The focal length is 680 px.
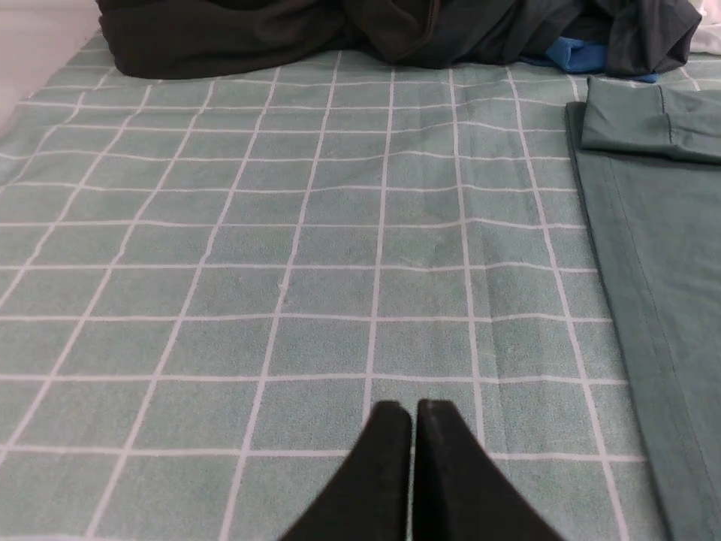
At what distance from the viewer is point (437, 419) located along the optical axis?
10.5 cm

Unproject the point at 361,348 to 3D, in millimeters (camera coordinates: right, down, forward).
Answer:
(1, 36, 316)

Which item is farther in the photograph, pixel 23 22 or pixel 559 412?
pixel 23 22

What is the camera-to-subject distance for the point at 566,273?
0.354 meters

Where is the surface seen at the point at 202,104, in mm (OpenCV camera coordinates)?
(-120, -126, 527)

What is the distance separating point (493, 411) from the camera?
283mm

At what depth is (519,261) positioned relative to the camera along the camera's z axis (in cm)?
36.1

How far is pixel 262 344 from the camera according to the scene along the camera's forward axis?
320 millimetres

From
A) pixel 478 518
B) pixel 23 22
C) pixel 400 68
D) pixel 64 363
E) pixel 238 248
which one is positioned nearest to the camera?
pixel 478 518

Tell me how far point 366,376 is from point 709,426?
0.475ft

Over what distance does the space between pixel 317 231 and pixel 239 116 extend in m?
0.165

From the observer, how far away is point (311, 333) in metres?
0.325

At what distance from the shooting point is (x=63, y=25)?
0.728 metres

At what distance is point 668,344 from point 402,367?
4.91 inches

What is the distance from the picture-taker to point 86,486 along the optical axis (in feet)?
0.862

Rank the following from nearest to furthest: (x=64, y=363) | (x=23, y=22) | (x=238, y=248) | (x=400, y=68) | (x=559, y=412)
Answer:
(x=559, y=412)
(x=64, y=363)
(x=238, y=248)
(x=400, y=68)
(x=23, y=22)

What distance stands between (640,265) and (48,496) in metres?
0.294

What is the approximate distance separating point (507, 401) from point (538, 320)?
55 mm

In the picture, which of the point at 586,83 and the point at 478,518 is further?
the point at 586,83

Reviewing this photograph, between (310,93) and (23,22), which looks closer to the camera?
(310,93)

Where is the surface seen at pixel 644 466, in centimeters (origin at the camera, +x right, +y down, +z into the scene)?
(11.1, 7.7, 26.0)

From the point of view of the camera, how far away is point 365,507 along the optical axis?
0.264ft

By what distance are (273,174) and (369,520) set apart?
14.95 inches
